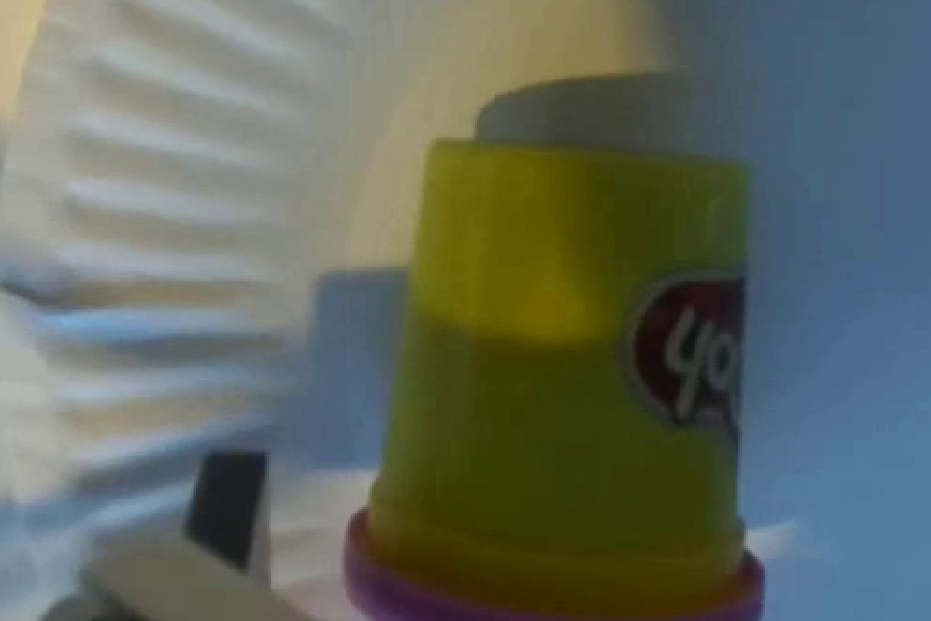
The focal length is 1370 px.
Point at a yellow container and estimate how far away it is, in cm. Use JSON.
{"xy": [574, 380], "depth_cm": 13.9}
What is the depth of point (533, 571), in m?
0.139
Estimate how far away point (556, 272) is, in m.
0.140
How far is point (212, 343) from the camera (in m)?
0.179
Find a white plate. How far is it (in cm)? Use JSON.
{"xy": [191, 62], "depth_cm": 16.8}
